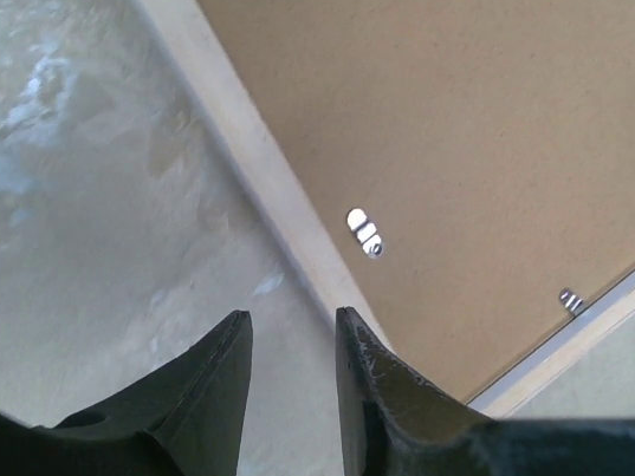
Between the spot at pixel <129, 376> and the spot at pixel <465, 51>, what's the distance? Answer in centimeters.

18.0 centimeters

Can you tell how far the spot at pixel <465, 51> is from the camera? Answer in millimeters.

197 millimeters

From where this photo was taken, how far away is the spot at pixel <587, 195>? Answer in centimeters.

23.7 centimeters

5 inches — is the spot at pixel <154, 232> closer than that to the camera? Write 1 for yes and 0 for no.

0

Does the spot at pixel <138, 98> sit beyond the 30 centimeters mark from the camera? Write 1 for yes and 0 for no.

0

